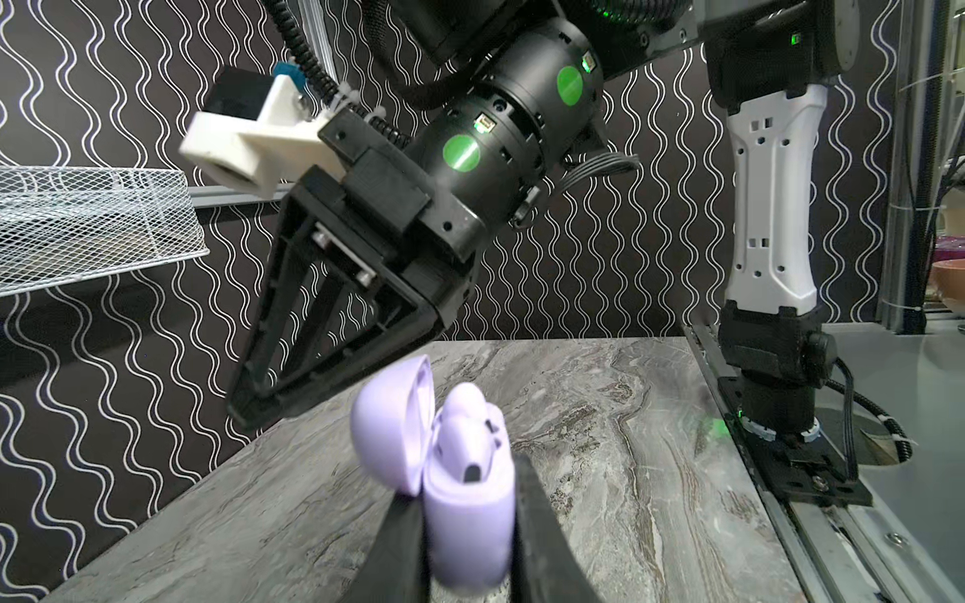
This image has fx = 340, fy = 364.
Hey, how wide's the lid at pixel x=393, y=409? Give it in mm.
My estimate is 19 millimeters.

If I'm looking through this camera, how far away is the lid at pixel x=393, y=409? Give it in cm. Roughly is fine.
Close to 7 centimeters.

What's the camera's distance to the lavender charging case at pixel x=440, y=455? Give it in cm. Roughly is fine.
The lavender charging case at pixel x=440, y=455 sits about 8 centimeters away.

